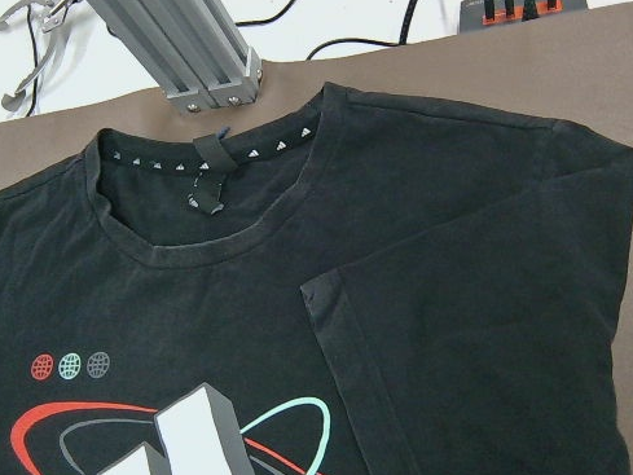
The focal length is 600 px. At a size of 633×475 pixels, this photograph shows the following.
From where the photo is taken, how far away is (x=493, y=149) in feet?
1.171

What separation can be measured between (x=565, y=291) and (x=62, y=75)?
1.999ft

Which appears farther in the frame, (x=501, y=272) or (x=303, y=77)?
(x=303, y=77)

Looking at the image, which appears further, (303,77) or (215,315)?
(303,77)

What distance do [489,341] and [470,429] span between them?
46mm

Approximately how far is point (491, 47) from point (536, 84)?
42 millimetres

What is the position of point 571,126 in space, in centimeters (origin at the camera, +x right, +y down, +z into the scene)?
(14.2, -6.2, 34.5)

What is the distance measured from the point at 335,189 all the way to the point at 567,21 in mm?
175

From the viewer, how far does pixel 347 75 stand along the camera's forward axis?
418 mm

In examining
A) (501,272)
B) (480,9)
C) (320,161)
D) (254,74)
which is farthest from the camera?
(480,9)

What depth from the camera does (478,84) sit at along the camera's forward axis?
1.257 ft

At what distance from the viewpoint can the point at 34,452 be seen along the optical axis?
374 mm

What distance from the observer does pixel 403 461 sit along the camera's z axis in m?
0.302

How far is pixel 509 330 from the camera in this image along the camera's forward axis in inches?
12.18

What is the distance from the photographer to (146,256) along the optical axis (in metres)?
0.402

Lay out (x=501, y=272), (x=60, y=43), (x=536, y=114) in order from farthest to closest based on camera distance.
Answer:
1. (x=60, y=43)
2. (x=536, y=114)
3. (x=501, y=272)

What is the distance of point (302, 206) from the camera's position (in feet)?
1.256

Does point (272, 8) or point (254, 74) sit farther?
point (272, 8)

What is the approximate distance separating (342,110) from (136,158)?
0.162 m

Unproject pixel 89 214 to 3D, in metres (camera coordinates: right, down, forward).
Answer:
(-0.168, -0.017, 0.436)

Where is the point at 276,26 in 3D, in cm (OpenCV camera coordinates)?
(-4.1, -21.3, 61.2)

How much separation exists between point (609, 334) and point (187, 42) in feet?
0.958

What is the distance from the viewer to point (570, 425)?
0.277m
